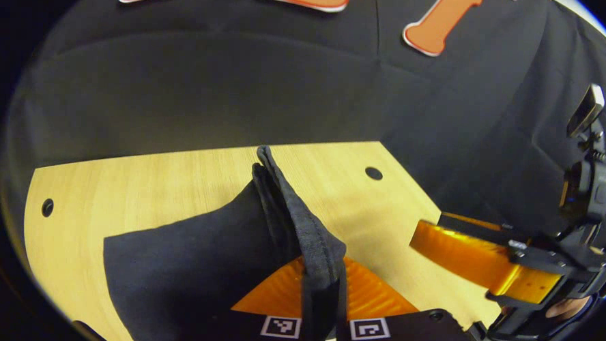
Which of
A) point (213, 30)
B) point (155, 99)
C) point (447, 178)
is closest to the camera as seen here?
point (213, 30)

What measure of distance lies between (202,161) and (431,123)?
0.71 meters

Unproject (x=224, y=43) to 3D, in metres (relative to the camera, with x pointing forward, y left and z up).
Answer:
(0.284, 0.136, 0.233)

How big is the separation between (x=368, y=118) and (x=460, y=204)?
0.79 m

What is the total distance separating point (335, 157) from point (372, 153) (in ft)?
0.48

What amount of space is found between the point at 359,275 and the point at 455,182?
40.10 inches

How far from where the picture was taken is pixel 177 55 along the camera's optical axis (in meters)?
0.27

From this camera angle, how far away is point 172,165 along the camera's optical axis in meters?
0.41

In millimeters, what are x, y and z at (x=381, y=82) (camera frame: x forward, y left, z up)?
(468, -188, 245)

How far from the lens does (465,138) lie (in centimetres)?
70.1

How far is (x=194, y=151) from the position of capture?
0.46 meters

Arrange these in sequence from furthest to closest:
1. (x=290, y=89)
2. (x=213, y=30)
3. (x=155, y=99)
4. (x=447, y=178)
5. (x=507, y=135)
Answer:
1. (x=447, y=178)
2. (x=507, y=135)
3. (x=290, y=89)
4. (x=155, y=99)
5. (x=213, y=30)

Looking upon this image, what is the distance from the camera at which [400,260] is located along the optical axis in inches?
14.95

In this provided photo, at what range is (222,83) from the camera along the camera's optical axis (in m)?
0.35

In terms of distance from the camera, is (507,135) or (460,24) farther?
(507,135)

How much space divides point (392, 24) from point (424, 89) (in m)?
0.27

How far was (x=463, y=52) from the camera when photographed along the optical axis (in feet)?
1.35

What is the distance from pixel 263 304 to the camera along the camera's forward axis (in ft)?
0.26

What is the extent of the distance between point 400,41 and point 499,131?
680 millimetres

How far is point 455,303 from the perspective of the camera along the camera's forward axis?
29.9cm

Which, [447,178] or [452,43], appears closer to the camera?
[452,43]

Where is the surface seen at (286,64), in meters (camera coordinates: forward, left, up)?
(0.363, 0.036, 0.223)

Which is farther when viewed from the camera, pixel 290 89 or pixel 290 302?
pixel 290 89
